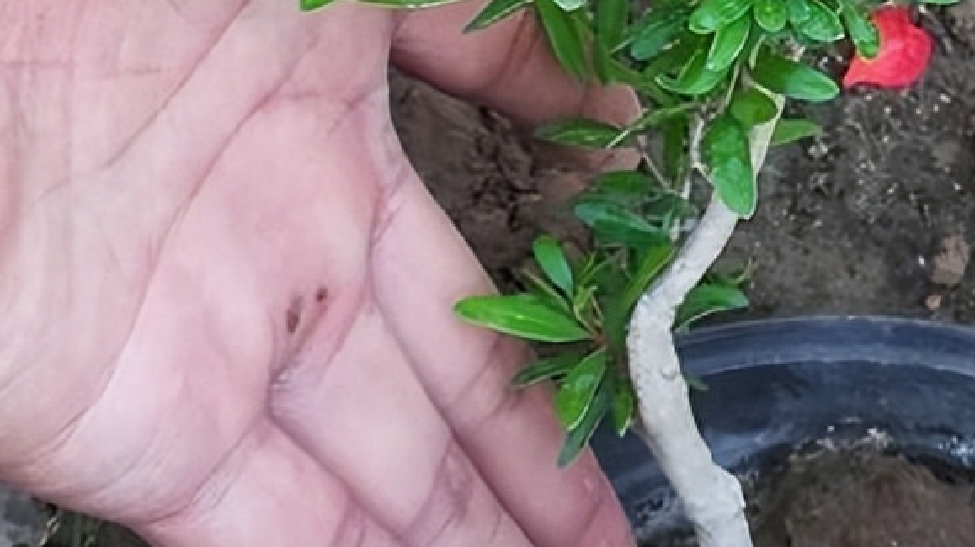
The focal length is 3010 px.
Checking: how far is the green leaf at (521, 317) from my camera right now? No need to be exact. 0.43 m.
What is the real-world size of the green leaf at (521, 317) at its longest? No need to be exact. 0.02 m.
